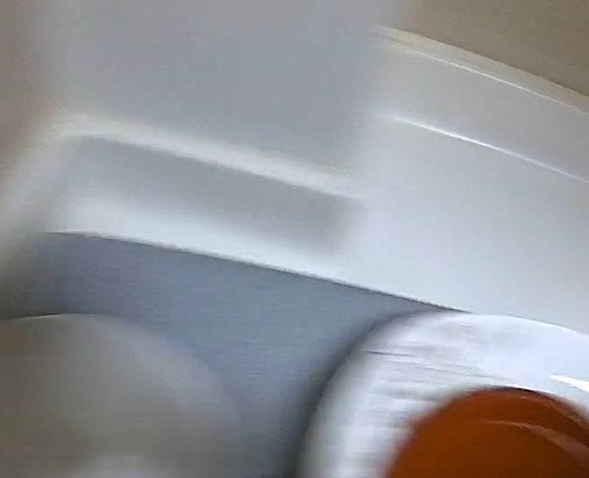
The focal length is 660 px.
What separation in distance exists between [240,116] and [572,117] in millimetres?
241

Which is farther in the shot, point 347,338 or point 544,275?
point 544,275

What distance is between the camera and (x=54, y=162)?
0.29 m

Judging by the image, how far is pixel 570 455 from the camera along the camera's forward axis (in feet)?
0.95

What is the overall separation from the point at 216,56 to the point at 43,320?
139 millimetres

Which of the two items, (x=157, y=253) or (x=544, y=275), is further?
(x=544, y=275)

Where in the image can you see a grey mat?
(267, 324)

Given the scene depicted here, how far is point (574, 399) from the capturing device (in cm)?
30.7

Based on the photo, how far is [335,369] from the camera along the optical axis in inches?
12.08

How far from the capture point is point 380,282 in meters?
0.36

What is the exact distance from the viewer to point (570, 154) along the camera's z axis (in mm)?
441

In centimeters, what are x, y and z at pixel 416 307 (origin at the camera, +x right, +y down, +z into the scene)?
(6.3, 3.4, 33.7)

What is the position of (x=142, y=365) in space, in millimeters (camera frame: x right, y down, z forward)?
(-68, 56, 287)

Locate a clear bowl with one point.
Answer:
(90,412)

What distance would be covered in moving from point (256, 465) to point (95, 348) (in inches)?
3.45

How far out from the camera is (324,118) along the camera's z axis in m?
0.31

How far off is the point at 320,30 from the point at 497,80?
0.19m

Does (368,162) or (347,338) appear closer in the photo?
(347,338)

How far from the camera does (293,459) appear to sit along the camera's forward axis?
0.28 m
